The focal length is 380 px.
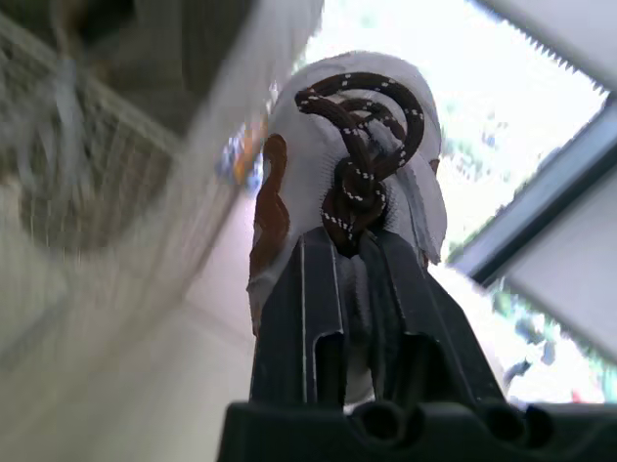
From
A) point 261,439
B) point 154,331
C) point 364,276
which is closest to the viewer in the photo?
point 261,439

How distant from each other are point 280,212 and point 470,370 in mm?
63

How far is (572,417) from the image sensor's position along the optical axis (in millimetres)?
51

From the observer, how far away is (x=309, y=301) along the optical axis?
0.219 feet

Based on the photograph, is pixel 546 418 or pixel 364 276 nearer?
pixel 546 418

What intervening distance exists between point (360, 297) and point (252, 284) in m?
0.038

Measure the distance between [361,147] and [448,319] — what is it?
50 mm

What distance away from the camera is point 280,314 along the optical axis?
0.067 metres

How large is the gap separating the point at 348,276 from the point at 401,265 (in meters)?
0.012

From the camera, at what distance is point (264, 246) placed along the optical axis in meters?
0.105

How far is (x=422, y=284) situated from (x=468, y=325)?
11mm

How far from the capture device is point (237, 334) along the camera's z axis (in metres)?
0.312

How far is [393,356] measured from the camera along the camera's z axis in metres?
0.065

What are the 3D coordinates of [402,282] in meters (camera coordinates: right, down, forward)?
(0.018, 0.010, 0.071)

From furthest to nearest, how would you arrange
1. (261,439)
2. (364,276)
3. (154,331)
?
(154,331), (364,276), (261,439)

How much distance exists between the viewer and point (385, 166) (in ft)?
0.330

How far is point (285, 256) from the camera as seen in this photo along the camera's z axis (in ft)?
0.322

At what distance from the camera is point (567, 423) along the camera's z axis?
5.0 centimetres

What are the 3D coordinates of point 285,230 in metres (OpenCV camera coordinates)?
(-0.006, 0.000, 0.102)

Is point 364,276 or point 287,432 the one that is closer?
point 287,432

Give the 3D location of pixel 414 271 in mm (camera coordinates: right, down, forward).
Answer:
(21, 8, 74)

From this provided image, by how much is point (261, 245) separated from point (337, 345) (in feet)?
0.159
